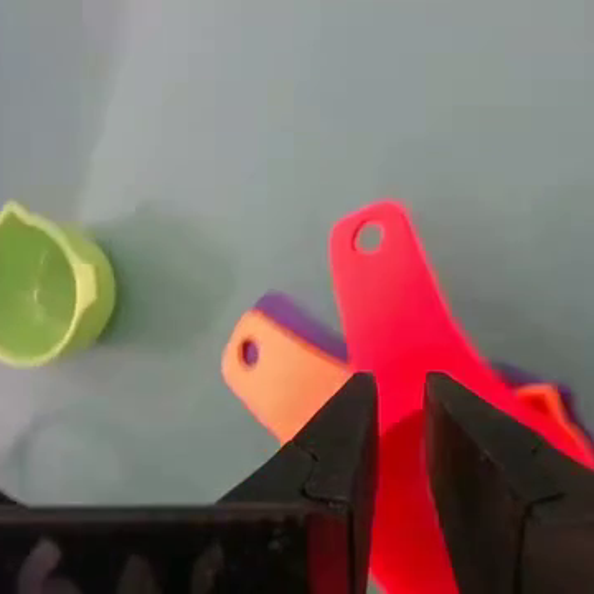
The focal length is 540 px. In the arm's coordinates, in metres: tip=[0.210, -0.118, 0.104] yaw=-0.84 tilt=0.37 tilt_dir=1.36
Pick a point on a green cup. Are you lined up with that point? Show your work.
Green cup: pixel (15, 292)
Going straight down, the gripper lands at: (437, 335)
Gap right in the picture ≈ -0.196 m
Gap up in the picture ≈ 0.016 m
Picture right, in the arm's axes = (cos(yaw), sin(yaw)) = (cos(-0.84), sin(-0.84)) = (0.667, -0.745)
Picture up, in the arm's axes = (-sin(yaw), cos(yaw)) = (0.745, 0.667)
Move = gap right × picture right + gap up × picture up = -0.196 × (0.667, -0.745) + 0.016 × (0.745, 0.667) = (-0.119, 0.157) m
New position = tip + move = (0.210, -0.118) + (-0.119, 0.157) = (0.091, 0.039) m
Distance to move = √((-0.119)² + 0.157²) = 0.197 m
Lined up (within 0.02 m)? 0.197 ≥ 0.02, so no
